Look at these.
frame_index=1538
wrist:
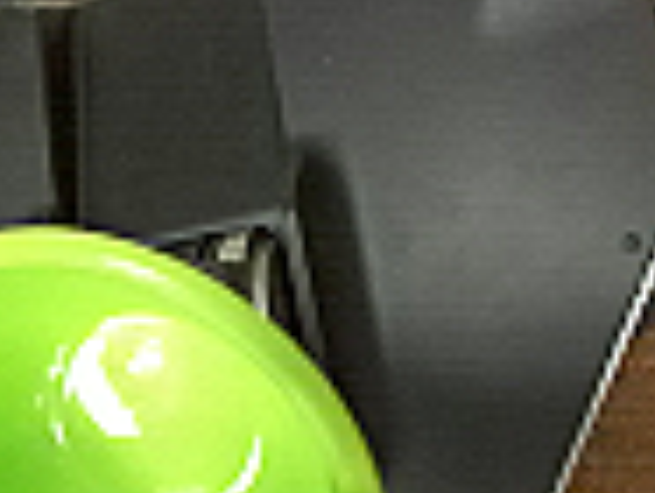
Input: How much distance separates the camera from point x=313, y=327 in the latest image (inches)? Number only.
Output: 14.3
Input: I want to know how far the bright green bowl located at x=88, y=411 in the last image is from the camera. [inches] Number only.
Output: 6.1
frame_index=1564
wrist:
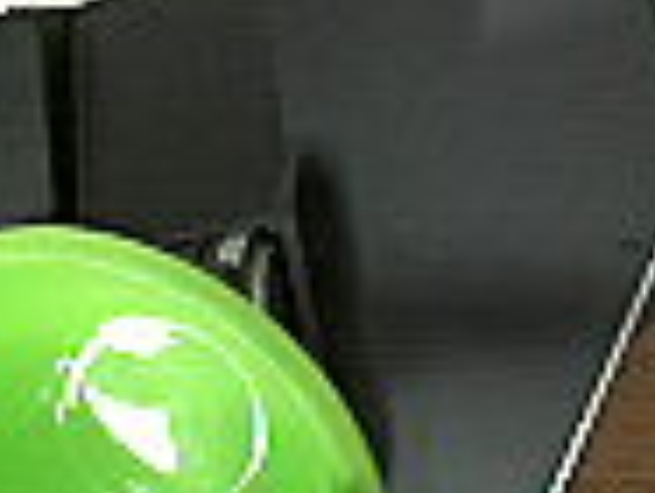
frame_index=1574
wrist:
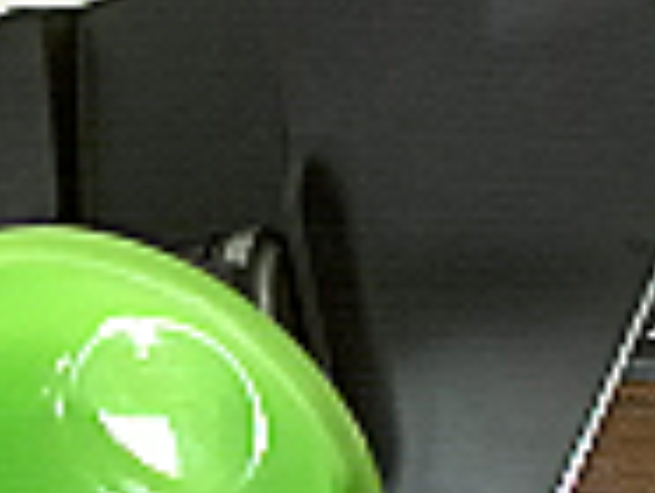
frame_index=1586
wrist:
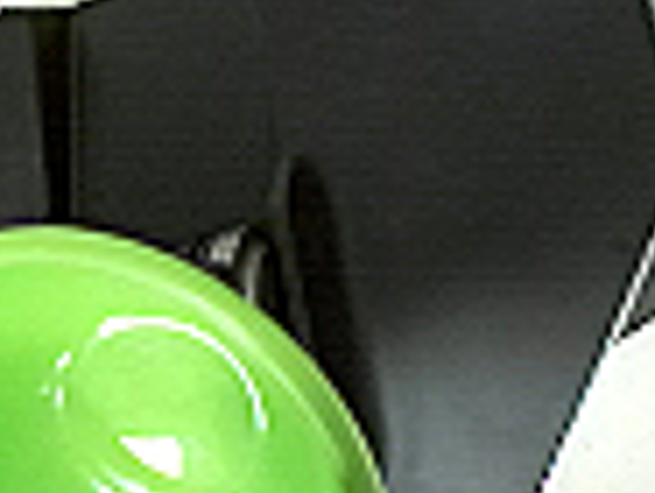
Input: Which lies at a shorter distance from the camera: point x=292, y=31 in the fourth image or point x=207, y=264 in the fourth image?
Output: point x=207, y=264 in the fourth image
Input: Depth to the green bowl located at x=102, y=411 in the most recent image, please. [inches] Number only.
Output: 6.3
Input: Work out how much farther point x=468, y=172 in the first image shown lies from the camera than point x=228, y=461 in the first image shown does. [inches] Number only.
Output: 9.6
